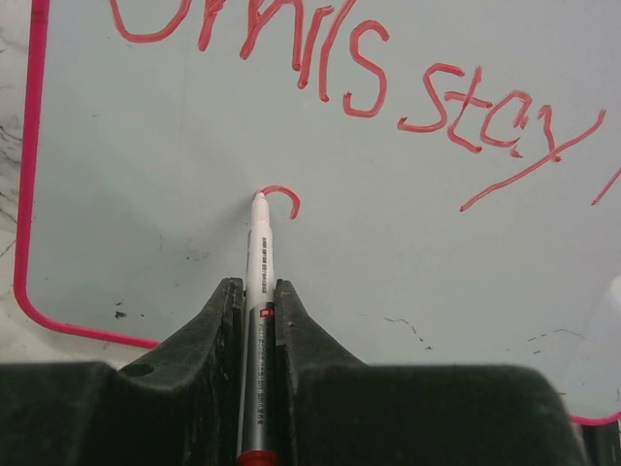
Of the point at x=183, y=293 and the point at x=393, y=111, the camera is farther from the point at x=183, y=293.
In camera coordinates, the point at x=16, y=318 has a depth of 0.229 m.
In this image, the depth of the point at x=611, y=260 is roughly 0.248 m.
The distance from the camera to the point at x=610, y=369 is 0.296 m.
In camera coordinates, the point at x=12, y=125 has a depth of 0.270 m.
The range from the camera to the point at x=479, y=320 is 0.257 m.
